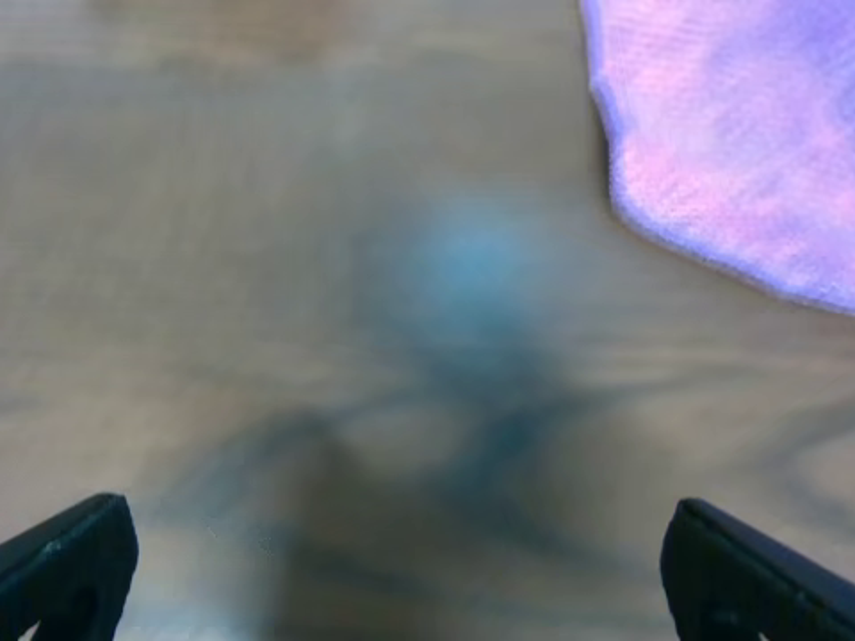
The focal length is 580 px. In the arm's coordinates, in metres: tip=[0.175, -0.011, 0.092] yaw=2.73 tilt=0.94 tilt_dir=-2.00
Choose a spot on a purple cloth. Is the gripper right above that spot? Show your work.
Purple cloth: at (777, 100)
Going straight down, the gripper lands at: (382, 575)
Error right in the image ~ 0.196 m
Error up in the image ~ 0.220 m
Image right, in the arm's axes = (cos(yaw), sin(yaw)) = (cos(2.73), sin(2.73)) = (-0.916, 0.400)
Image up, in the arm's axes = (-sin(yaw), cos(yaw)) = (-0.400, -0.916)
Move = error right * image right + error up * image up = 0.196 * (-0.916, 0.400) + 0.220 * (-0.400, -0.916) = (-0.268, -0.123) m
Goal = tip + move = (0.175, -0.011) + (-0.268, -0.123) = (-0.093, -0.134) m
Distance to move = sqrt((-0.268)**2 + (-0.123)**2) = 0.295 m
Lined up (within 0.02 m)? 0.295 >= 0.02, so no
